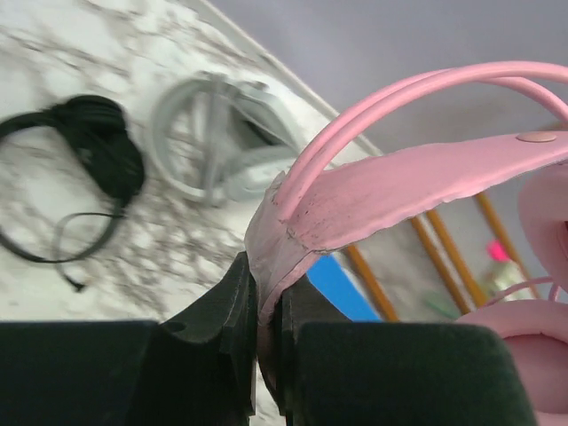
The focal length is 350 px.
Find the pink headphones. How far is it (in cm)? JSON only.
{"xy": [316, 210], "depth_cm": 11.7}
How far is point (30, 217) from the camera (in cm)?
37.3
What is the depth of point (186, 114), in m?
0.491
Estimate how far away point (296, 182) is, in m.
0.120
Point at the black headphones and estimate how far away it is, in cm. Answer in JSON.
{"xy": [90, 122], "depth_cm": 36.2}
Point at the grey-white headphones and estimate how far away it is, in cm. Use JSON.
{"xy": [253, 137], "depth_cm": 49.9}
